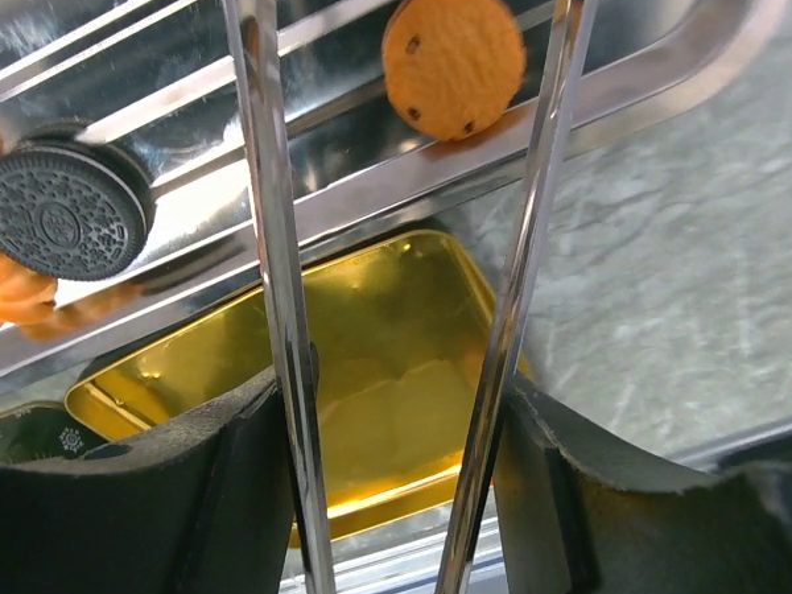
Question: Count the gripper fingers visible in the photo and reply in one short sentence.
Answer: There are two gripper fingers visible.

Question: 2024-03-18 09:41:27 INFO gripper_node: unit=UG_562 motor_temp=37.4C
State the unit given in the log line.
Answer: UG_562

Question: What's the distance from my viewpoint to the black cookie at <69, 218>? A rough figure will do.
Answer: Approximately 16 cm.

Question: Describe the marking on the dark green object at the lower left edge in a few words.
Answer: A pale snowflake design

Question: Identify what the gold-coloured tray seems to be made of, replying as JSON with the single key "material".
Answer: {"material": "metal"}

